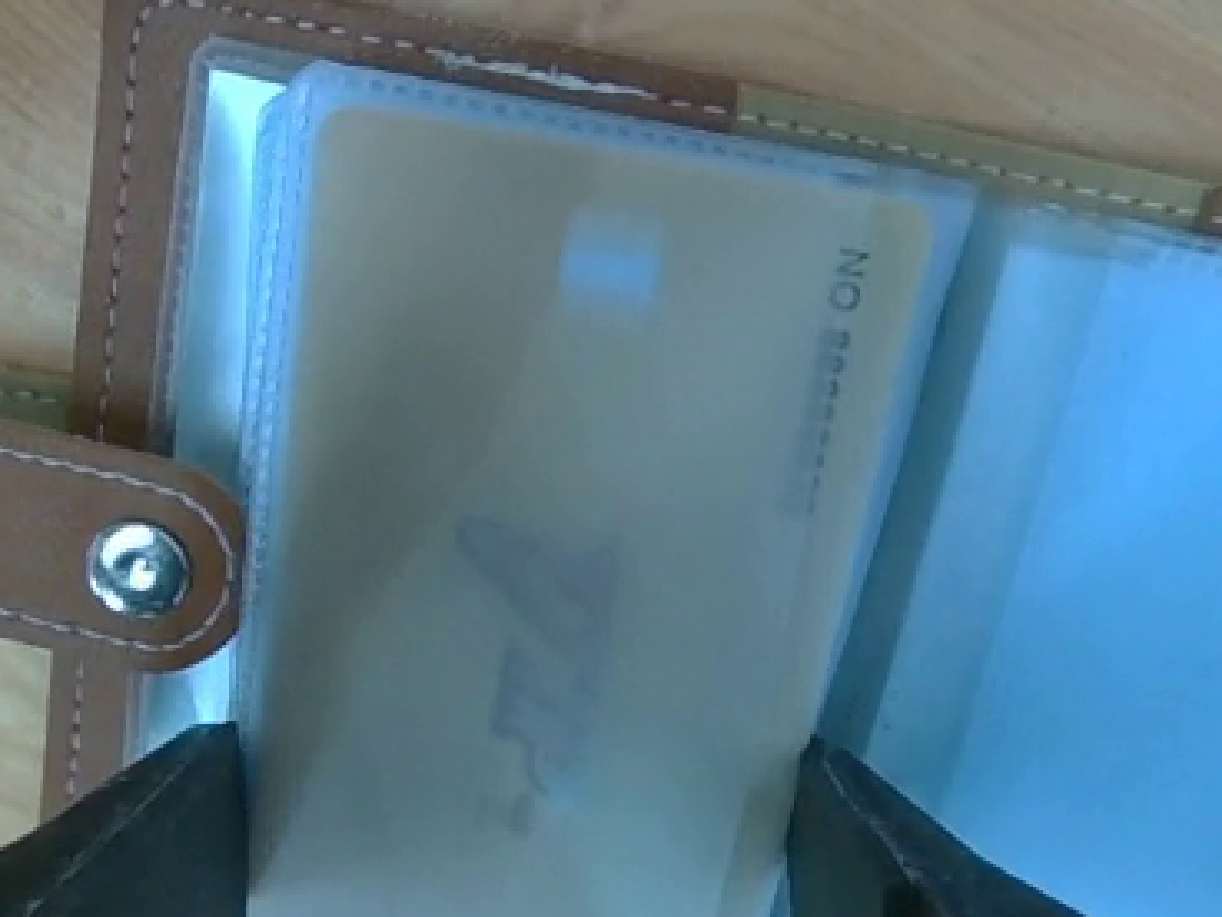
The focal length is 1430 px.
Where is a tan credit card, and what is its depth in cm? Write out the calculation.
Location: (592, 310)
Opposite edges: (249, 499), (844, 608)
Size in the image = sqrt((844 - 249)^2 + (608 - 499)^2) = 605 px
Physical size: about 5.7 cm
Depth = focal length * physical size / size in the image = 1430 * 5.7 / 605 = 13.5 cm
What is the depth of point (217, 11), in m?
0.131
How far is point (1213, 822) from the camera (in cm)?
14.1
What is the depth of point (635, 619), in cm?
13.6
